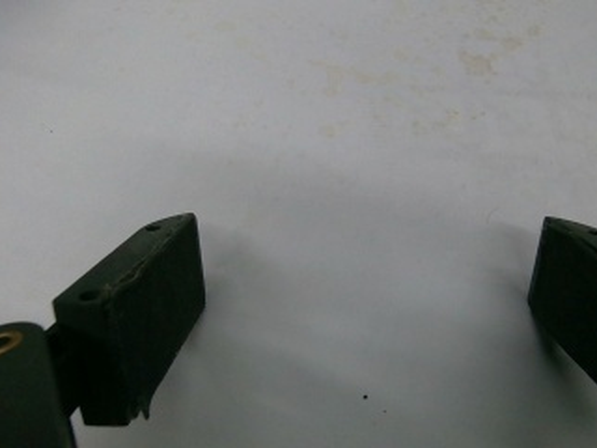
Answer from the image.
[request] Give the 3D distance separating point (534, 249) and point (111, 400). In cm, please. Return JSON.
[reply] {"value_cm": 10.2}
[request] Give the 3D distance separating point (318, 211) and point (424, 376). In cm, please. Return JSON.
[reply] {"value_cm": 5.0}
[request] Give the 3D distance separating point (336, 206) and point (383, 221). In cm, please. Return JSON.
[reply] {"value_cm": 1.4}
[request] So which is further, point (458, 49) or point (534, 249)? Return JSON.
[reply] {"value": "point (458, 49)"}
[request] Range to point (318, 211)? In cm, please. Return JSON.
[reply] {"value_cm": 11.3}
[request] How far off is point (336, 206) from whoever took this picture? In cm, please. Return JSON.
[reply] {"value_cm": 11.3}
